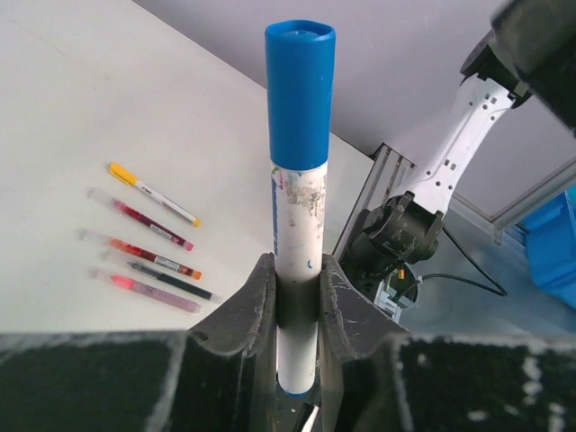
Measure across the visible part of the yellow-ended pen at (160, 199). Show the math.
Real size ~ 14.4 cm
Edge pixels: (109, 165), (199, 225)
Size in pixels = sqrt((199 - 109)**2 + (225 - 165)**2) = 108 px
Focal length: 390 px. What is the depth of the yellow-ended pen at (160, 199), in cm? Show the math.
Depth = focal length * real size / size in pixels = 390 * 14.4 / 108 = 52.0 cm
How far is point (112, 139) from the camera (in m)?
0.546
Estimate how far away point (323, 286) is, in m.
0.110
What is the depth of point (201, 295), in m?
0.467
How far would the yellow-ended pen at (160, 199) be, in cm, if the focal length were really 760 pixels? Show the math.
Depth = focal length * real size / size in pixels = 760 * 14.4 / 108 = 101.3 cm
